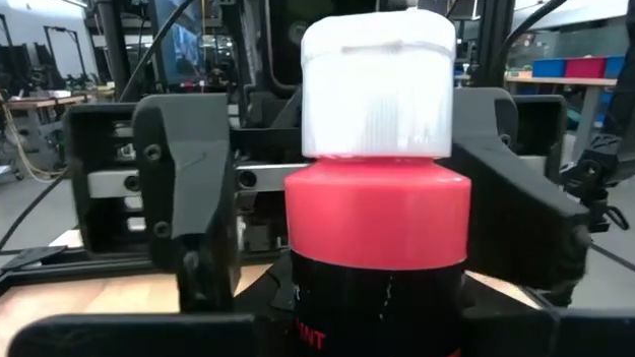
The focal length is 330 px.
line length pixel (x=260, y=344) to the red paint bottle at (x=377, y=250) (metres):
0.029
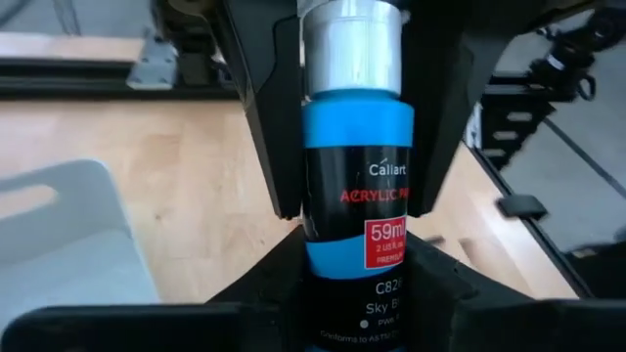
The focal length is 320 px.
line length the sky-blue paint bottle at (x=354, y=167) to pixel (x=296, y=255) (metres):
0.026
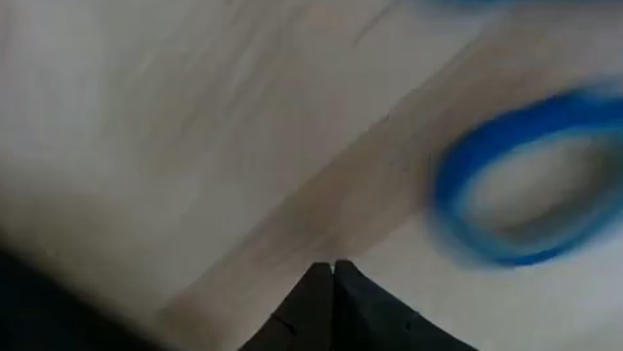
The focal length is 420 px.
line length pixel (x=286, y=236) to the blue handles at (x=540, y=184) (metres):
0.068
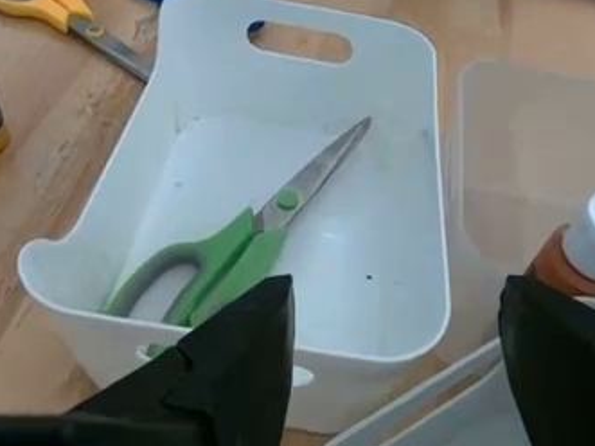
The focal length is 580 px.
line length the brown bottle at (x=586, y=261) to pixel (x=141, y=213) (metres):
0.198
